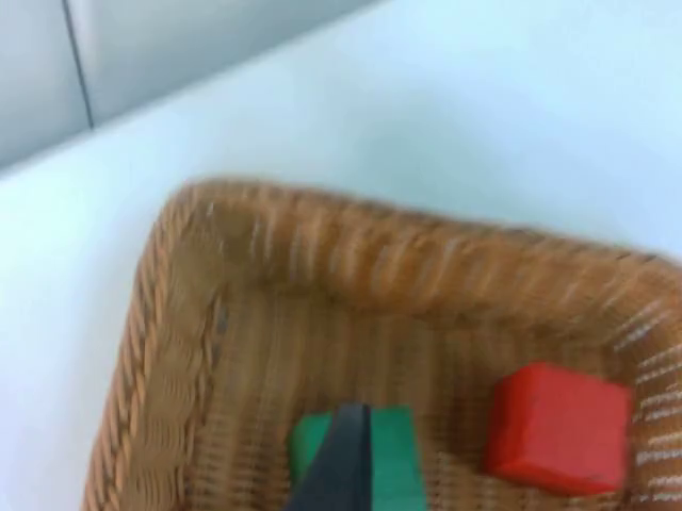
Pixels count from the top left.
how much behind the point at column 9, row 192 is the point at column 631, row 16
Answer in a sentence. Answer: Compared with the point at column 9, row 192, the point at column 631, row 16 is farther from the lens by 160 millimetres.
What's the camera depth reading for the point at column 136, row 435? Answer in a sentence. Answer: The point at column 136, row 435 sits 263 millimetres from the camera.
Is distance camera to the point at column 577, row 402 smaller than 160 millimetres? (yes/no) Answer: no
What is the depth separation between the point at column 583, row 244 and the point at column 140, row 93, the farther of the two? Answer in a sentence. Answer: The point at column 140, row 93 sits deeper in the scene than the point at column 583, row 244, by 79 millimetres.
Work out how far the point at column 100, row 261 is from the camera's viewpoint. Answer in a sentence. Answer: Measured from the camera, the point at column 100, row 261 is 350 millimetres away.
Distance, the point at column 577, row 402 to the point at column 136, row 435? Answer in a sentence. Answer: The point at column 136, row 435 lies at a distance from the point at column 577, row 402 of about 196 millimetres.
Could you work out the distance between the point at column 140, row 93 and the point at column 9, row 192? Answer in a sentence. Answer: The vector from the point at column 140, row 93 to the point at column 9, row 192 has a length of 108 millimetres.
